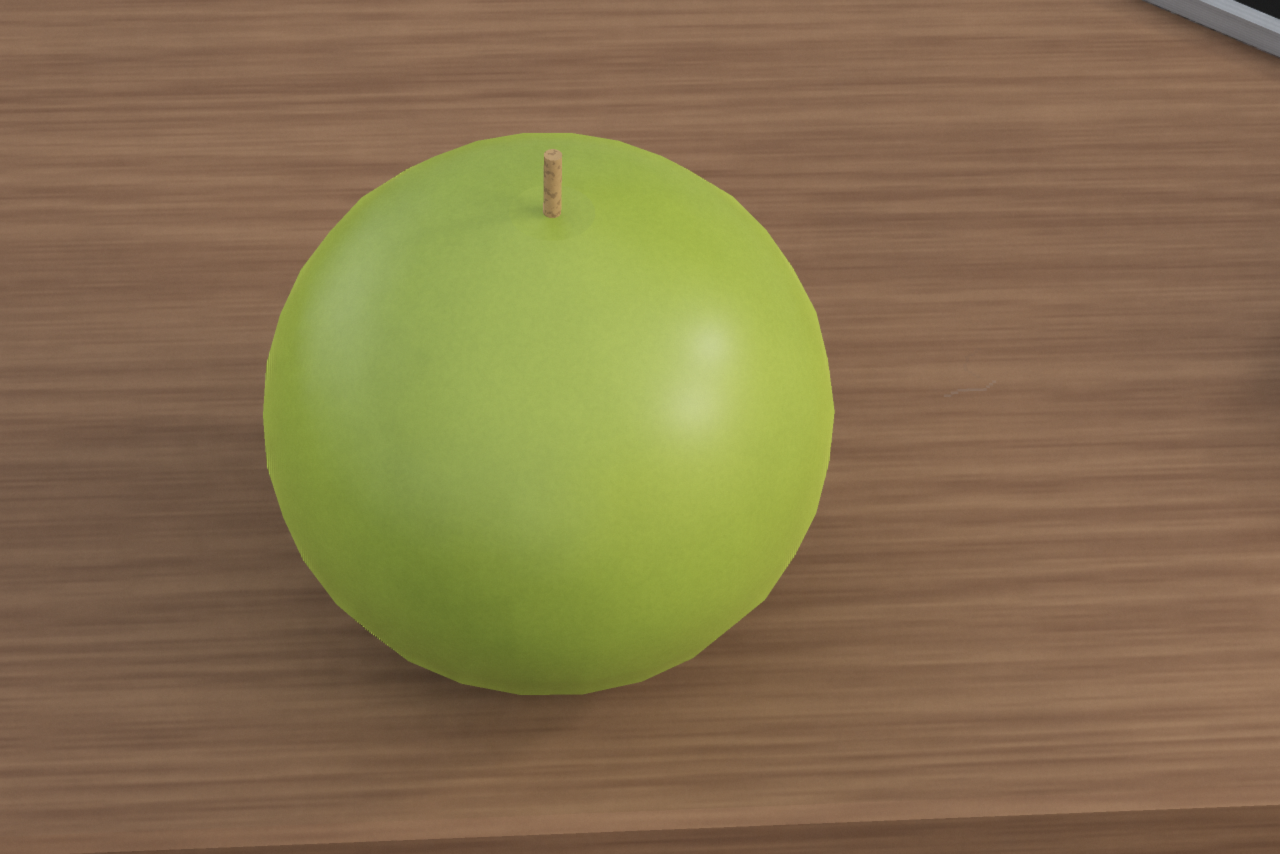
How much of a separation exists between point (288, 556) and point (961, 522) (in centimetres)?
10.7

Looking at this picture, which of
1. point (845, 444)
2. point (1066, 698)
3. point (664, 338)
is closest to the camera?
point (664, 338)

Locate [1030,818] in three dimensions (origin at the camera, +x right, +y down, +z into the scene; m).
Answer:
(0.058, 0.058, 0.452)

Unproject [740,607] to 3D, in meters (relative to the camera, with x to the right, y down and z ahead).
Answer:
(0.014, 0.026, 0.438)

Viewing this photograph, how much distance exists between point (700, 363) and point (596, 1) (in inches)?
7.39

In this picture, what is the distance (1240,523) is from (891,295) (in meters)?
0.07

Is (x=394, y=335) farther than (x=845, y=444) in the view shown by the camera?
No

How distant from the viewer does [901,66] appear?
578mm

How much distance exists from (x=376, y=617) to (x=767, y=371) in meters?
0.07

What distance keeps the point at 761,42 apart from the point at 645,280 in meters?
0.17

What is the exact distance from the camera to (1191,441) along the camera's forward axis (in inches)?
19.96

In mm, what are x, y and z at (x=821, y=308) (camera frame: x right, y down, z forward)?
(31, -20, 528)

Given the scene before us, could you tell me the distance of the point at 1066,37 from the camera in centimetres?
58.6

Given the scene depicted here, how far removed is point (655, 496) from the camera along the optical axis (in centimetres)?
41.4

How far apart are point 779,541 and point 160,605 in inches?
4.02

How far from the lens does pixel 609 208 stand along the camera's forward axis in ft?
1.40

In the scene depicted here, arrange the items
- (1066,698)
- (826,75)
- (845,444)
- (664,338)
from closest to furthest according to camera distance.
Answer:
(664,338)
(1066,698)
(845,444)
(826,75)

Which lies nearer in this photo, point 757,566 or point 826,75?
point 757,566

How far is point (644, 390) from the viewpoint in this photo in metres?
0.41

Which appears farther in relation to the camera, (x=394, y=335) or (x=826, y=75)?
(x=826, y=75)

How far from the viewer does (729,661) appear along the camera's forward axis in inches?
18.45

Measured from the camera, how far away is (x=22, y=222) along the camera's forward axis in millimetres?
537

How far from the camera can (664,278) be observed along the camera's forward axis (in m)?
0.42
